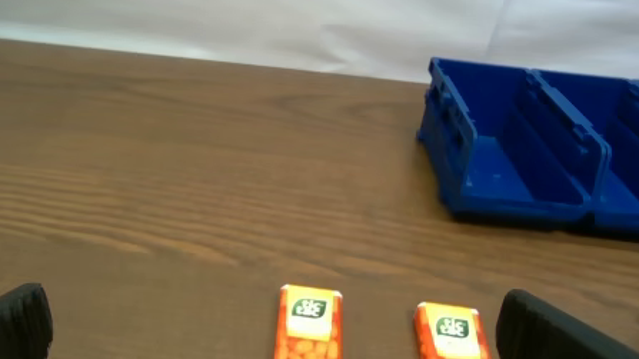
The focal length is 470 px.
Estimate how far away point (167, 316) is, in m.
0.280
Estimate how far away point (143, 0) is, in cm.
57.8
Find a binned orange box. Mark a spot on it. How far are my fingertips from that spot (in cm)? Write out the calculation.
Where the fingertips would meet: at (265, 317), depth: about 9.6 cm
Binned orange box: at (308, 345), depth: about 25.8 cm
Forward = object depth - fingertip depth = 25.8 - 9.6 = 16.2 cm
Right of the fingertips: about 2.4 cm
Down from the fingertips: about 7.6 cm
Total distance = sqrt(forward^2 + right^2 + down^2) = sqrt(16.2^2 + 2.4^2 + 7.6^2) = 18.1 cm
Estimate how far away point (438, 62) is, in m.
0.442
